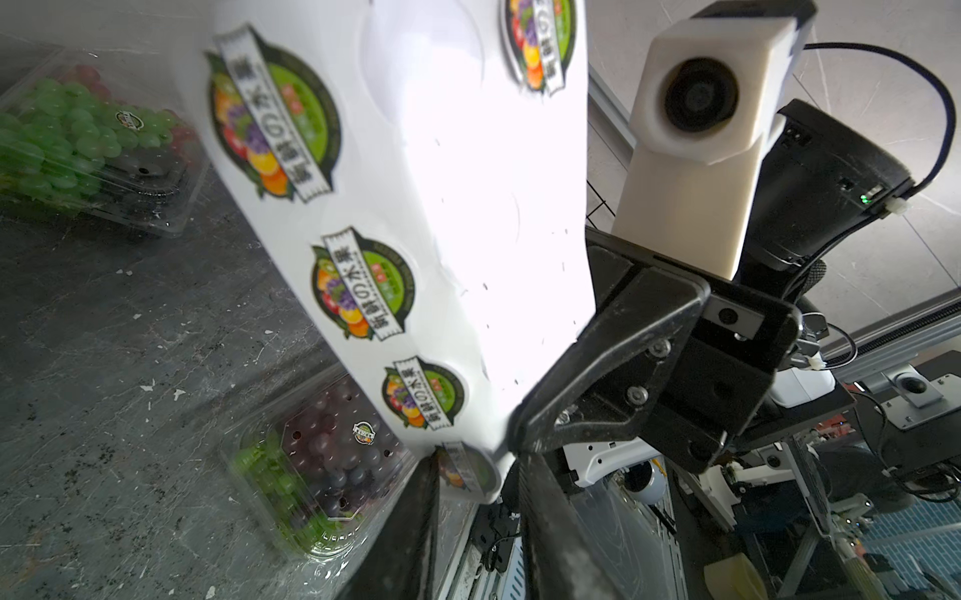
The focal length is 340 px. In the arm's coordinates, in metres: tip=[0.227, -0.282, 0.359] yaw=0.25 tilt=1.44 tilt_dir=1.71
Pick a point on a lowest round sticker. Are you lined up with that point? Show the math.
Lowest round sticker: pixel (462, 468)
Going straight down, the gripper lands at: (480, 476)
Offset right in the image: about -0.007 m
Offset up in the image: about 0.000 m
Image right, in the arm's axes = (cos(yaw), sin(yaw)) = (cos(0.25), sin(0.25)) = (0.969, 0.247)
Image up, in the arm's axes = (-sin(yaw), cos(yaw)) = (-0.247, 0.969)
Move = offset right * image right + offset up * image up = -0.007 * (0.969, 0.247) + 0.000 * (-0.247, 0.969) = (-0.007, -0.002) m
New position = tip + move = (0.227, -0.282) + (-0.007, -0.002) = (0.220, -0.284) m
Distance to move = sqrt((-0.007)^2 + (-0.002)^2) = 0.007 m
Lined up (within 0.02 m)? 0.007 < 0.02, so yes
